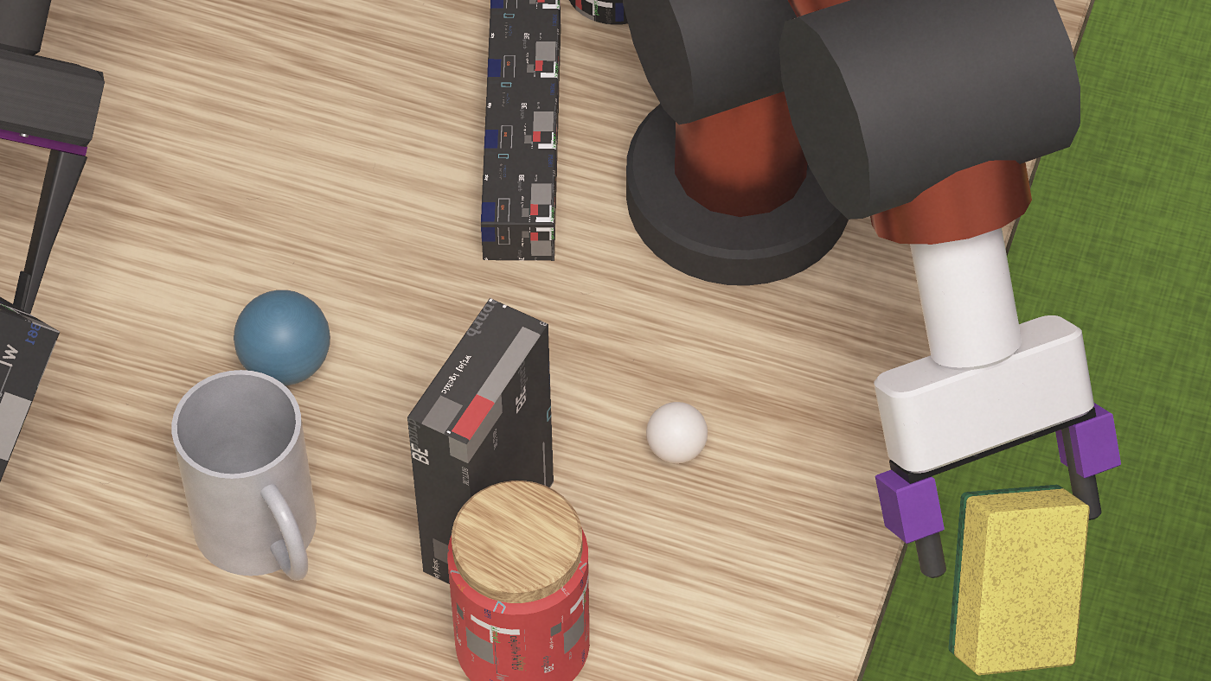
The jar at (519, 585) is how far from the camera? Reply in plain English.
=> The camera depth at the jar at (519, 585) is 1.65 m.
Estimate the distance between the camera and pixel (256, 534). Reply in plain English.
=> Looking through the camera, pixel (256, 534) is about 1.76 m away.
I want to know how far the ball at (282, 336) is from the sponge at (1018, 579). Reply in plain English.
=> distance from the ball at (282, 336) to the sponge at (1018, 579) is roughly 0.46 m
Depth-wise, which is further back, the sponge at (1018, 579) or pixel (1013, 459)? Reply in plain English.
=> Given the sponge at (1018, 579) and pixel (1013, 459), the farther one from the lens is pixel (1013, 459).
For the log: distance between the jar at (519, 585) and the mug at (257, 502)? Reply in plain English.
=> The distance separating the jar at (519, 585) and the mug at (257, 502) is roughly 0.17 m.
Is the ball at (282, 336) out past 0.9 m from the camera? Write 1 for yes and 0 for no.
=> 1
